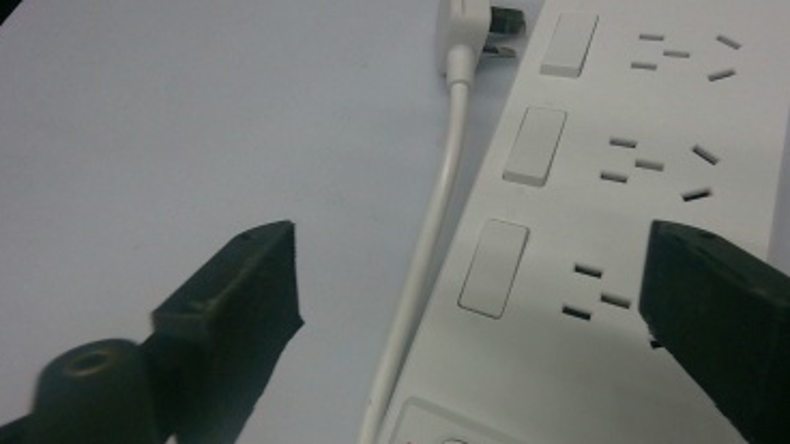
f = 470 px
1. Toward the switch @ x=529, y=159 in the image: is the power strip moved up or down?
up
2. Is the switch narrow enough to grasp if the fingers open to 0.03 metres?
Yes
